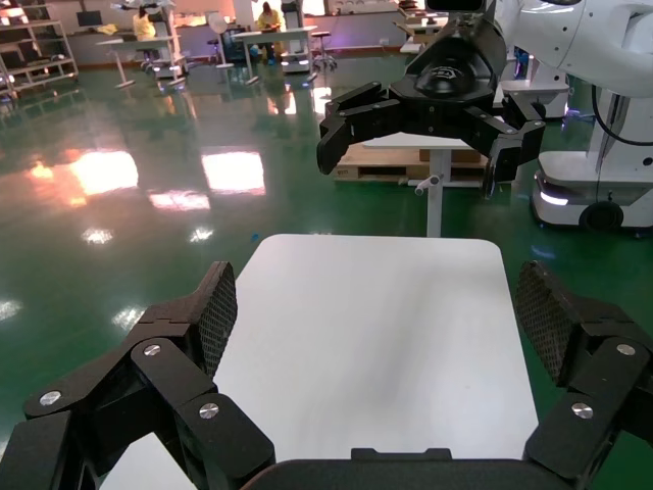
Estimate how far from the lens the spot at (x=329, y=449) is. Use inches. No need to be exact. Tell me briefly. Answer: From the lens, the spot at (x=329, y=449) is about 24 inches away.
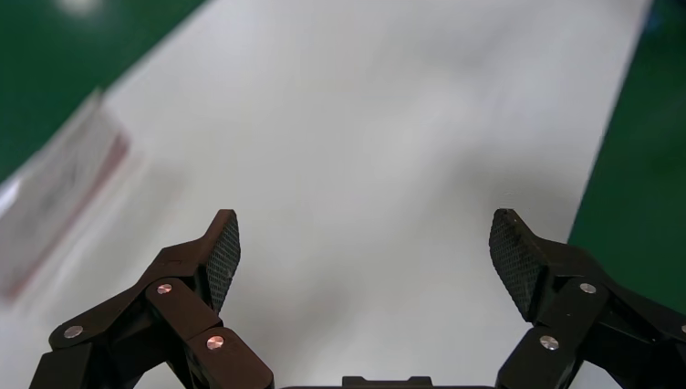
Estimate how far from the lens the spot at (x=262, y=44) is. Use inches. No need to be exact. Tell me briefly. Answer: From the lens, the spot at (x=262, y=44) is about 21 inches away.
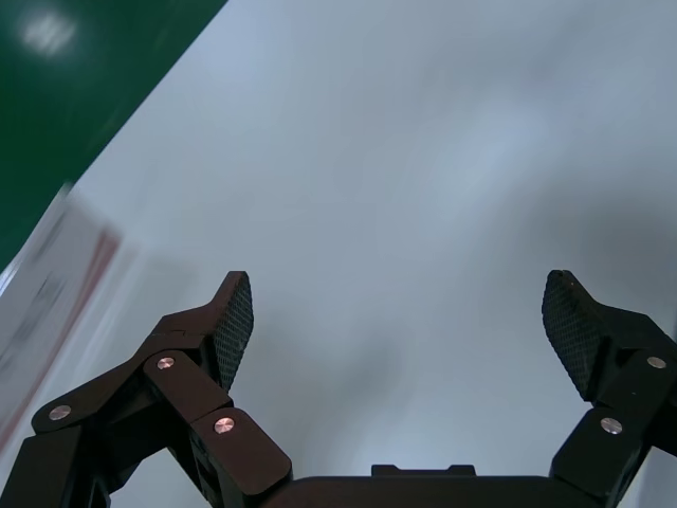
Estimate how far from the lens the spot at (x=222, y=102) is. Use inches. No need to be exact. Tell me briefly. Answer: From the lens, the spot at (x=222, y=102) is about 19 inches away.
